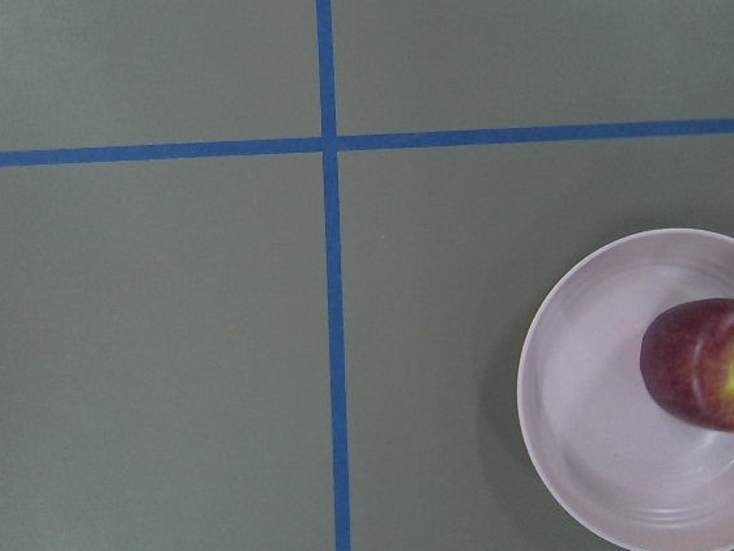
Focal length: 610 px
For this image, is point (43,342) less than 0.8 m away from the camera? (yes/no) yes
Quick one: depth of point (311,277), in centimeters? The depth is 41 cm.
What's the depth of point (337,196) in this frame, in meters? 0.41 m, roughly.
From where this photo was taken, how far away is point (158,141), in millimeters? 410 mm or so.
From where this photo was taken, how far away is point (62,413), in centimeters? Maybe 40 cm.
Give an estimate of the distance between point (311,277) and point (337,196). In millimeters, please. I get 57 mm.
